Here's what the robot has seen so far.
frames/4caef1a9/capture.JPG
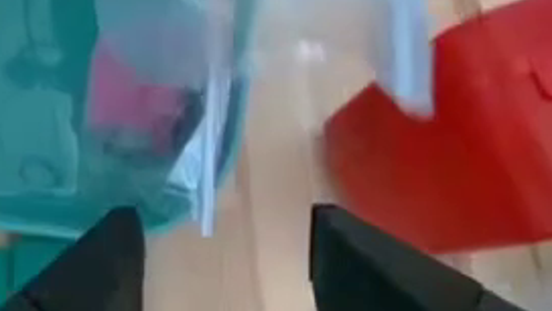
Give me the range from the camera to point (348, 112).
Roughly 33.6 cm
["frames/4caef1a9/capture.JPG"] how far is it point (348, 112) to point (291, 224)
Roughly 8.1 cm
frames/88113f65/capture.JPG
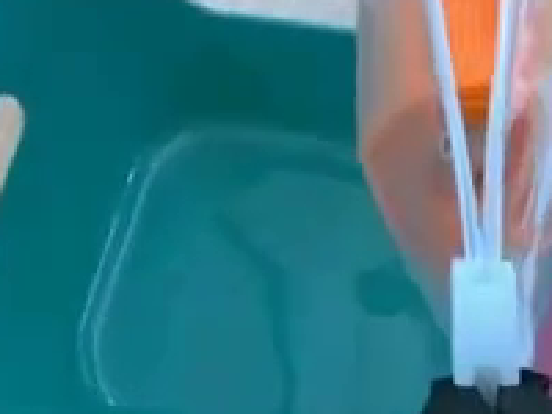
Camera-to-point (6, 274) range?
Roughly 36.6 cm
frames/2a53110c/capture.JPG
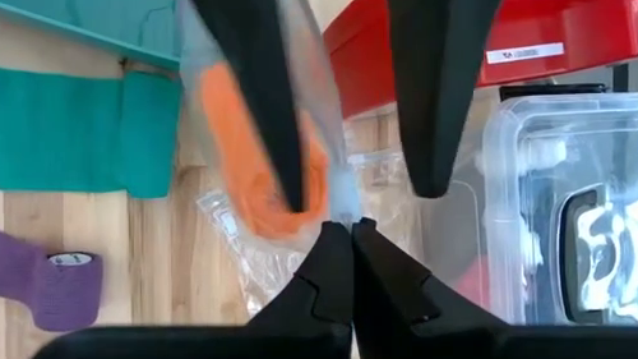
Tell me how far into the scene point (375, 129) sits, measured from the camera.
Roughly 43.6 cm
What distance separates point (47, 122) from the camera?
Roughly 33.2 cm
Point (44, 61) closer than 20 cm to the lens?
No
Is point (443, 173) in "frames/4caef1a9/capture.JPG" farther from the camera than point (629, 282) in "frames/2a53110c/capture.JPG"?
No
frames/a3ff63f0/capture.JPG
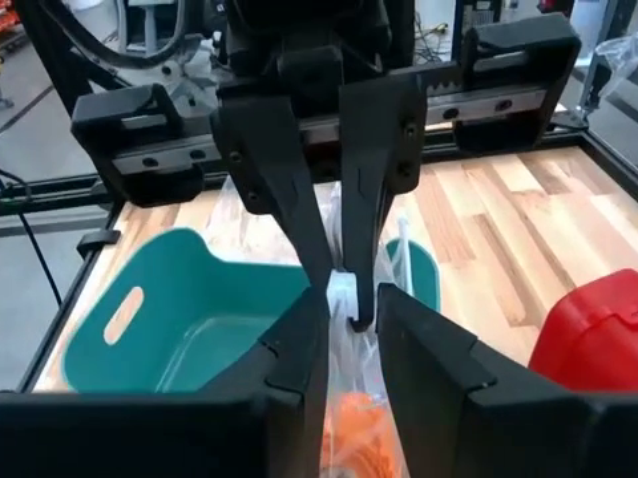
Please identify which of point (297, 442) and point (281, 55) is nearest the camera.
Point (297, 442)
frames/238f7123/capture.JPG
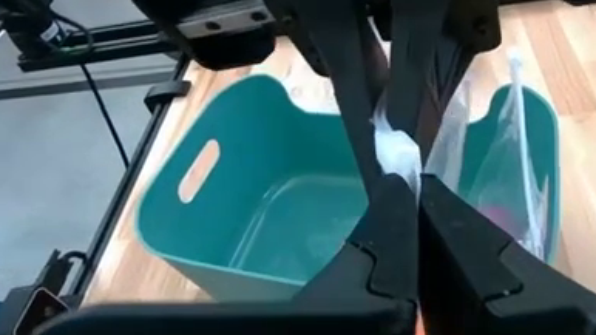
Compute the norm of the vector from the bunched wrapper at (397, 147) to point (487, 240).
Roughly 5.9 cm
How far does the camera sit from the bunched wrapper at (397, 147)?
Roughly 12.8 cm
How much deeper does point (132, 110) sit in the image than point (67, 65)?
Roughly 120.3 cm
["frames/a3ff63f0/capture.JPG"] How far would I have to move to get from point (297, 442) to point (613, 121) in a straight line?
Roughly 261.9 cm
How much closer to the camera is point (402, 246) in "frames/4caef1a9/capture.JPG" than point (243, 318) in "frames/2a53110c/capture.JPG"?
30.6 cm
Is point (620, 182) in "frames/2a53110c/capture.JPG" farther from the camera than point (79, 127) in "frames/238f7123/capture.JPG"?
No
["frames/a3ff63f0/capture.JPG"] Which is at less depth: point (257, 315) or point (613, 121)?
Point (257, 315)
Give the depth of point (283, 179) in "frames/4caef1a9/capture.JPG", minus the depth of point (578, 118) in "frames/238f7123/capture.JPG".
-7.7 cm
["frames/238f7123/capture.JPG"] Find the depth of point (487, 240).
Roughly 7.2 cm
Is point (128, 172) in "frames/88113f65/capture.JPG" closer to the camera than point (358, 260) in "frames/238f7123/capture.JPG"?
No
